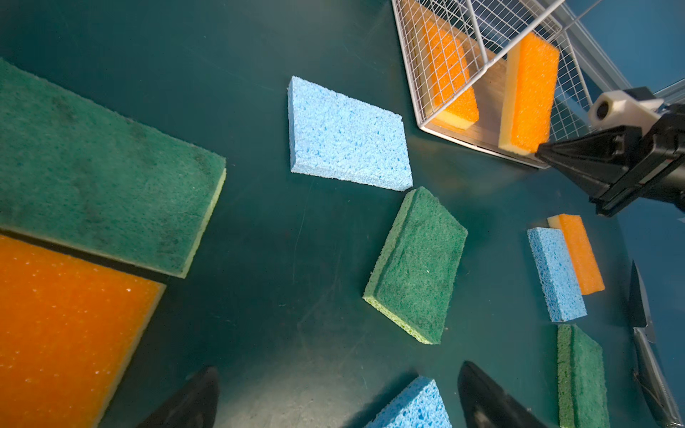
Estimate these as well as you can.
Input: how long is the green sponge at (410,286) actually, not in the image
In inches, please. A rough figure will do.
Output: About 4 inches.
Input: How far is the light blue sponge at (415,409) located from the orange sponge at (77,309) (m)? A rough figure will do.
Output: About 0.20 meters.
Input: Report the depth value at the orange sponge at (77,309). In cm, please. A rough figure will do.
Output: About 10 centimeters.
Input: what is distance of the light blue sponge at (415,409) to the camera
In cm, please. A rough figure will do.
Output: About 17 centimeters.
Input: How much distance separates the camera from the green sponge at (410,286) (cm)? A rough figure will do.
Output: About 19 centimeters.
